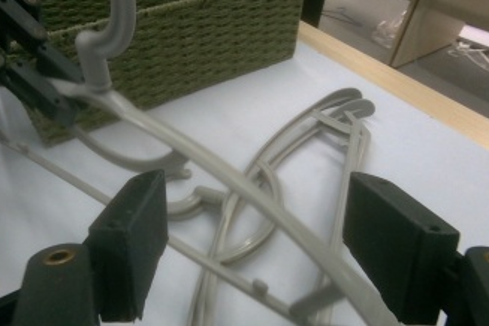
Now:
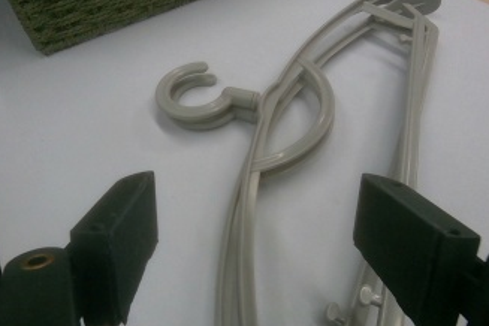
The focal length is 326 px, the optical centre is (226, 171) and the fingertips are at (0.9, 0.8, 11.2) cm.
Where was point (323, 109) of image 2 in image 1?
[273, 207]
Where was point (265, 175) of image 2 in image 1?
[225, 264]
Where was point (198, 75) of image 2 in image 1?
[176, 171]
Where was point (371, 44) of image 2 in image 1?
[319, 142]
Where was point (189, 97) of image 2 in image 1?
[168, 190]
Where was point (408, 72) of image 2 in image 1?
[345, 169]
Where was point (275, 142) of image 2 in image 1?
[236, 232]
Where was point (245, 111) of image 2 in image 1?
[213, 206]
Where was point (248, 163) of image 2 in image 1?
[211, 254]
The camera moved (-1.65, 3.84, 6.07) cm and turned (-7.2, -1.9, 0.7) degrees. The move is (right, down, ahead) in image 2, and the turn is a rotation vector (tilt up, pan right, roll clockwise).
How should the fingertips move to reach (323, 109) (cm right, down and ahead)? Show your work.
In image 1: (273, 207)
Lens distortion: small
Without the rotation = (273, 207) rotated by (7.2, 1.9, -0.7) degrees = (284, 165)
Shift in y = 165 - 109 = 56 px
Pixels from centre = 165 - 171 = -6 px
Depth = (focal length * move down - pixels from centre * move ahead) / shift = (326 * 3.84 - (-6) * 6.07) / 56 = (1251.84 - (-36.42)) / 56 = 1288.26 / 56 = 23.0 cm
Right of the camera = (x - centre x) * depth / focal length = (323 - 226) * 23.0 / 326 = 6.8 cm
Down from the camera = (y - centre y) * depth / focal length = (109 - 171) * 23.0 / 326 = -4.4 cm
From the fingertips = (right, down, depth) - fingertips = (6.8, -4.4, 23.0) - (0.9, 0.8, 11.2) = (5.9, -5.2, 11.8) cm
If I closed now, would that point be between the fingertips? no
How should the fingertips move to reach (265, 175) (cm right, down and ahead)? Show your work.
In image 1: (225, 264)
Lens distortion: small
Without the rotation = (225, 264) rotated by (7.2, 1.9, -0.7) degrees = (237, 221)
Shift in y = 221 - 175 = 46 px
Pixels from centre = 221 - 171 = 50 px
Depth = (focal length * move down - pixels from centre * move ahead) / shift = (326 * 3.84 - 50 * 6.07) / 46 = (1251.84 - 303.5) / 46 = 948.34 / 46 = 20.6 cm
Right of the camera = (x - centre x) * depth / focal length = (265 - 226) * 20.6 / 326 = 2.5 cm
Down from the camera = (y - centre y) * depth / focal length = (175 - 171) * 20.6 / 326 = 0.3 cm
From the fingertips = (right, down, depth) - fingertips = (2.5, 0.3, 20.6) - (0.9, 0.8, 11.2) = (1.6, -0.5, 9.4) cm
If I closed now, would that point be between the fingertips? no
